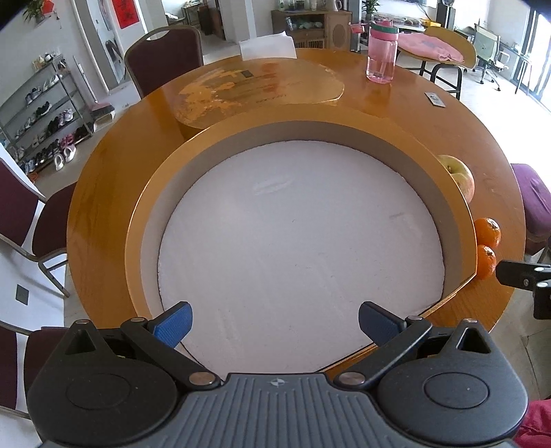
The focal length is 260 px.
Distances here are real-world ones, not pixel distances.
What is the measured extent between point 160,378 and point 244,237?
22.9 cm

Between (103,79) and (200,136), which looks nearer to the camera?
(200,136)

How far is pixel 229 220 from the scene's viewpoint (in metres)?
0.293

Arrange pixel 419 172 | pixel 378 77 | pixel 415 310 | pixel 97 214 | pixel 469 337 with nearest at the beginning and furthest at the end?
pixel 469 337 → pixel 415 310 → pixel 419 172 → pixel 97 214 → pixel 378 77

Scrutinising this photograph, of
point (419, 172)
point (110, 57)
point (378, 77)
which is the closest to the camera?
point (419, 172)

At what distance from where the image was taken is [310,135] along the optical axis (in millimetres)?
344

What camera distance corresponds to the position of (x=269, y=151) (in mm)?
343

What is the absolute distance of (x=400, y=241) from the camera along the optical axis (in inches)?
10.34

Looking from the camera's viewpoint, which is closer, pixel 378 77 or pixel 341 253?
pixel 341 253

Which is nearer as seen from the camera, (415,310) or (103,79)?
(415,310)

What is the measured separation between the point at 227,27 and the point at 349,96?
11.995ft

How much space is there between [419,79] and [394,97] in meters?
0.193

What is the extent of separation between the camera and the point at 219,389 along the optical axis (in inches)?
2.15

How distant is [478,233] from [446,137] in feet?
0.781

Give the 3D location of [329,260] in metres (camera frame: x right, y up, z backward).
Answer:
(0.050, -0.019, -0.260)

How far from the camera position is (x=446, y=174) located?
238 millimetres

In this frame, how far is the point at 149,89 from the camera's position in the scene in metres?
0.982

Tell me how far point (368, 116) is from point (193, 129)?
27.6 centimetres

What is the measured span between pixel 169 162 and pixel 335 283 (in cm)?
23.7

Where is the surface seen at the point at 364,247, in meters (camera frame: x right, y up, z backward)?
(0.090, -0.007, -0.263)

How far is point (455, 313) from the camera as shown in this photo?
22.8 centimetres

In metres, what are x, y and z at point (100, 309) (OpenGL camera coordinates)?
(-0.236, -0.089, -0.265)

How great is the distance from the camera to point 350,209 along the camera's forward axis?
289mm
